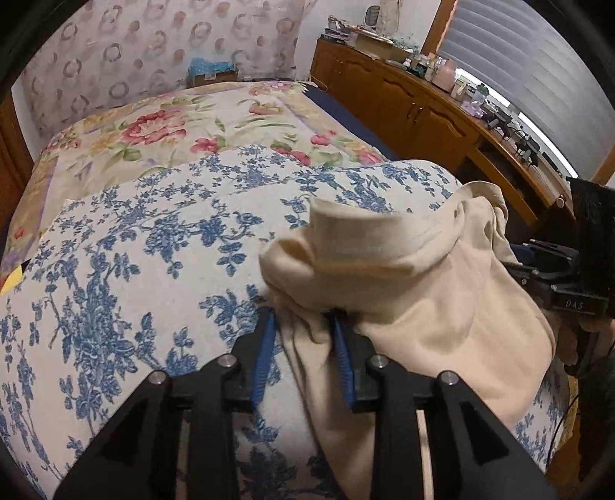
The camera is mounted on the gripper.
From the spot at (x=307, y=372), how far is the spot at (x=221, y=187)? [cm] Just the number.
36.8

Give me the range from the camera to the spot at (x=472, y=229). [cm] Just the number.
16.4

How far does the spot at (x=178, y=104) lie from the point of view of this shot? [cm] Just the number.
76.7

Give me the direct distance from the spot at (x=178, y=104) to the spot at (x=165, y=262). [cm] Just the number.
103.1

